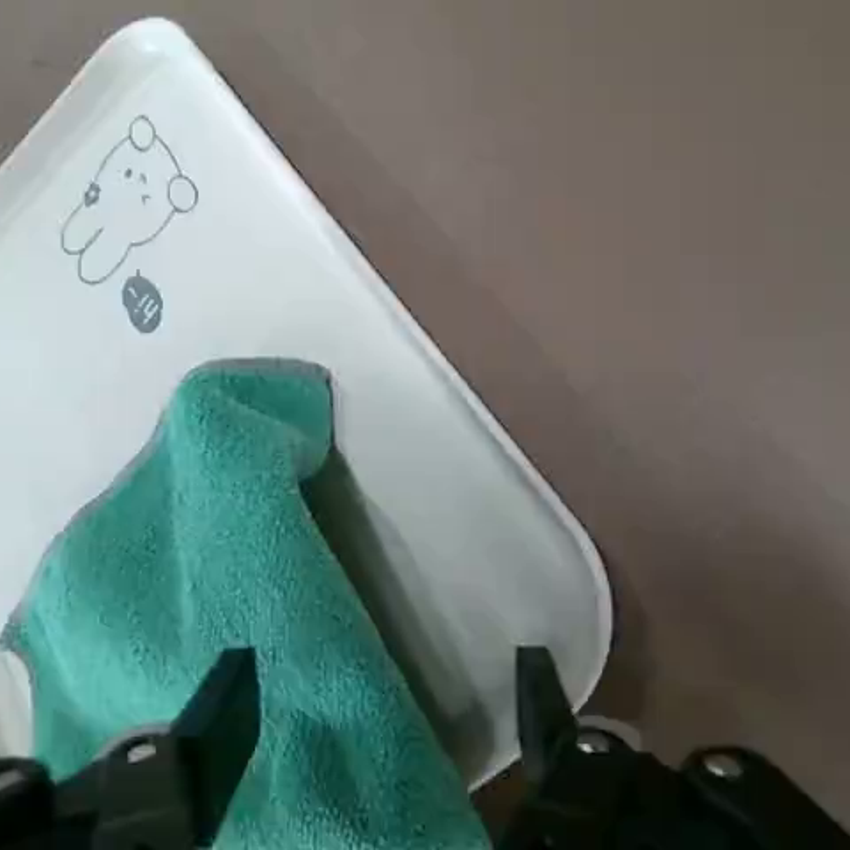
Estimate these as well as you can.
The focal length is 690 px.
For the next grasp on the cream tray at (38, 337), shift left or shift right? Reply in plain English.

With respect to the fingers, the cream tray at (38, 337) is located on the left.

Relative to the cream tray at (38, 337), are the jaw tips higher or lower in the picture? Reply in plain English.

The jaw tips are lower in the picture.

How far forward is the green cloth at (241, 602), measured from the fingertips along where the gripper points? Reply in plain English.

For the fingertips to be even with the green cloth at (241, 602), the arm must advance 0.6 cm.

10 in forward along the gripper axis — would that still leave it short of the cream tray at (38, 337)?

no

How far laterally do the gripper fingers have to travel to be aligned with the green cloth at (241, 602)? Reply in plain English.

Compared with the fingertips, the green cloth at (241, 602) sits off to the side by 3.5 cm left.

